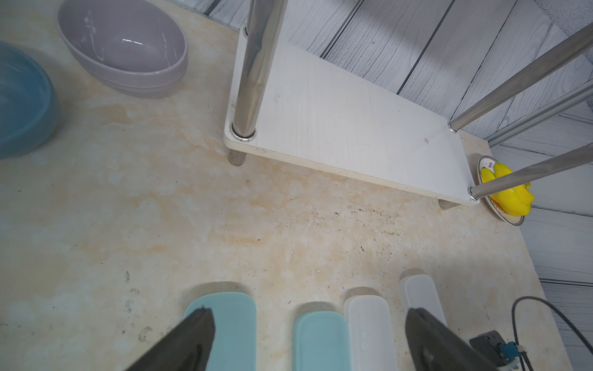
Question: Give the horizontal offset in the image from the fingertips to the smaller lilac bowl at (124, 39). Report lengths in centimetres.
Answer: I'd say 22.2 centimetres left.

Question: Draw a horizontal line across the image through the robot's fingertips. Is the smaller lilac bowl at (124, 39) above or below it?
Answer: In the image, the smaller lilac bowl at (124, 39) is above the robot's fingertips.

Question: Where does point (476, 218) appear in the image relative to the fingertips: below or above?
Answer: Point (476, 218) appears above the fingertips in the image.

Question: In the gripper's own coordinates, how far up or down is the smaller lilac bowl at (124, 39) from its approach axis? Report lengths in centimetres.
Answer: It's 13.5 centimetres up.

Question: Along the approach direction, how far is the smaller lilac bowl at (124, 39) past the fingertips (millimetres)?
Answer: 250 millimetres forward.

